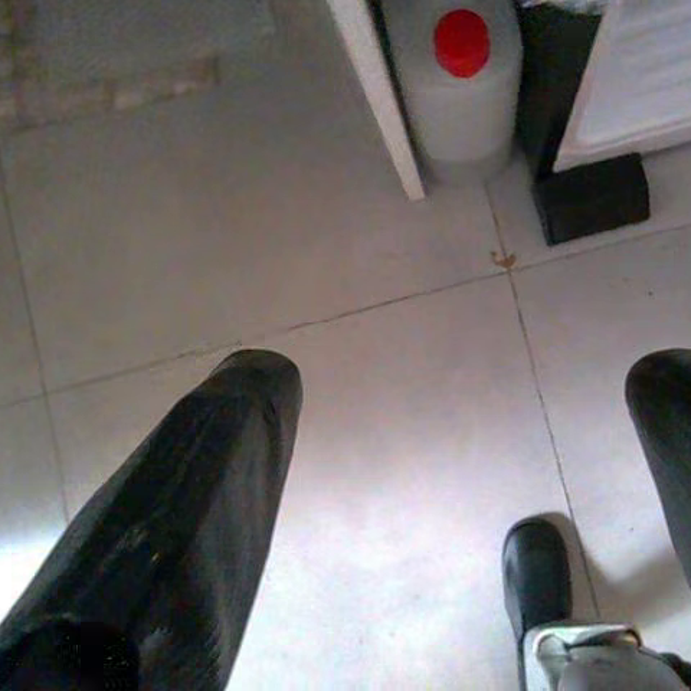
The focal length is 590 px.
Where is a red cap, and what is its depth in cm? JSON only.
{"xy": [462, 36], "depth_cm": 42.3}
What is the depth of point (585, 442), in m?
0.614
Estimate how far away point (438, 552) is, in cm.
61.8
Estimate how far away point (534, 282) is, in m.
0.633
